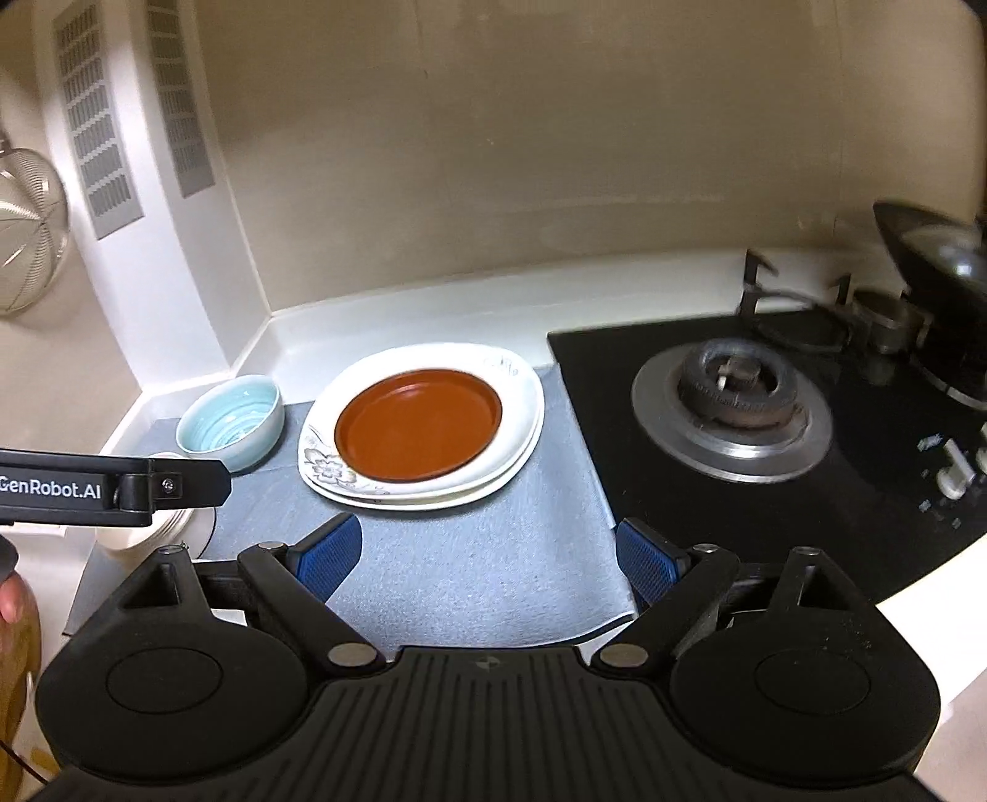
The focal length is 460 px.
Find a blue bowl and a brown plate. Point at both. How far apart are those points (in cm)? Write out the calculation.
Blue bowl: pixel (234, 424), depth: about 44.6 cm
Brown plate: pixel (419, 424), depth: about 40.6 cm
Gap in the image plane: about 21.4 cm
Depth gap = 44.6 - 40.6 = 4.0 cm
Straight-line distance = sqrt(gap in the image plane^2 + depth gap^2) = sqrt(21.4^2 + 4.0^2) = 21.8 cm
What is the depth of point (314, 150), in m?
0.456
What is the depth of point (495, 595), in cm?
28.5
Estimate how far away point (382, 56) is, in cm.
39.4
